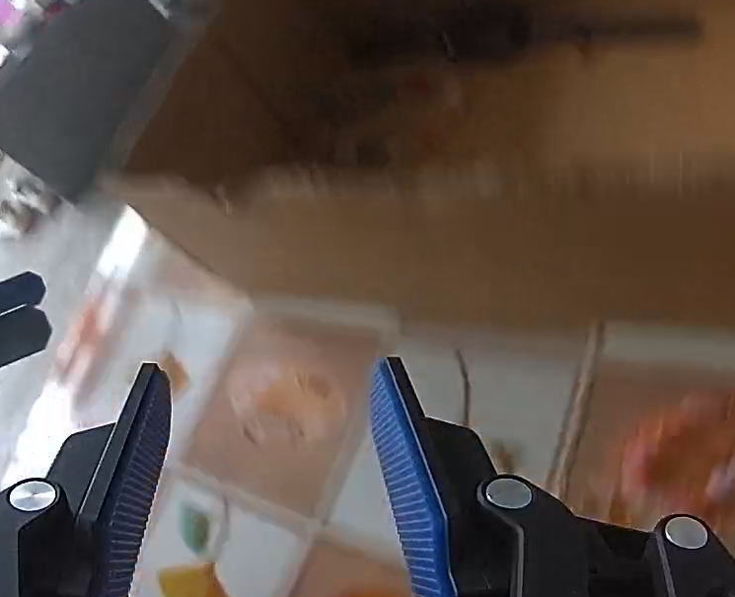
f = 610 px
range point (178, 479) to the watch seen at (511, 34) - 0.304 m.
far object the watch seen at (511, 34) vs point (426, 532) - The watch seen at (511, 34).
greater camera distance (point (701, 339), point (178, 479)) - Point (178, 479).
depth at point (369, 151) - 0.342 m.
